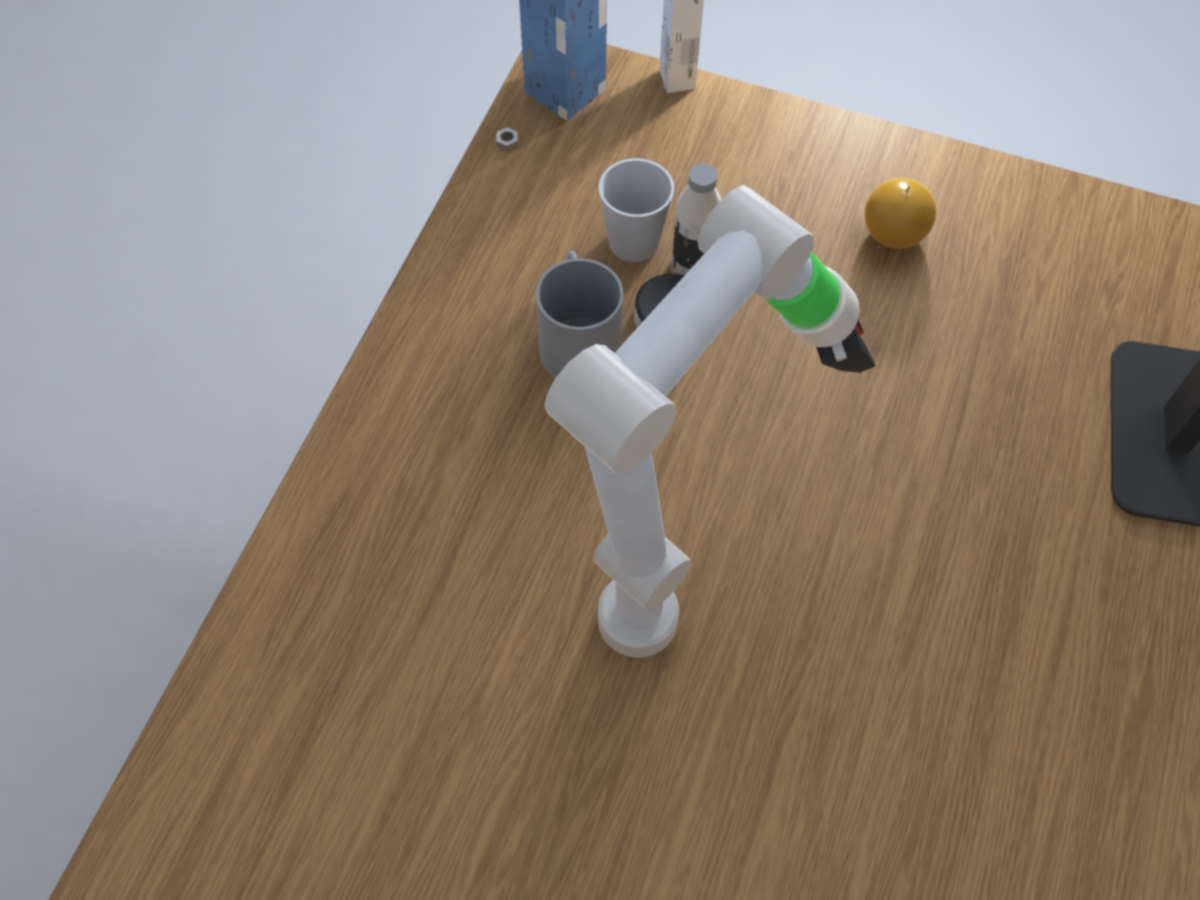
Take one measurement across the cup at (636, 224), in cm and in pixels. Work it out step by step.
Physical size ≈ 11.5 cm
Opposite edges: (636, 159), (636, 261)
Size in pixels = 261 - 159 = 102 px
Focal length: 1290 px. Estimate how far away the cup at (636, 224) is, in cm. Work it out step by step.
Depth = focal length × physical size / size in pixels = 1290 × 11.5 / 102 = 145.4 cm
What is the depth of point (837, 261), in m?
1.51
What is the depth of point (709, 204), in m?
1.39
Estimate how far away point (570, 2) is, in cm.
146.2
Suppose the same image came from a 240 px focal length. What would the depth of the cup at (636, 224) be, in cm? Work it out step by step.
Depth = focal length × physical size / size in pixels = 240 × 11.5 / 102 = 27.1 cm
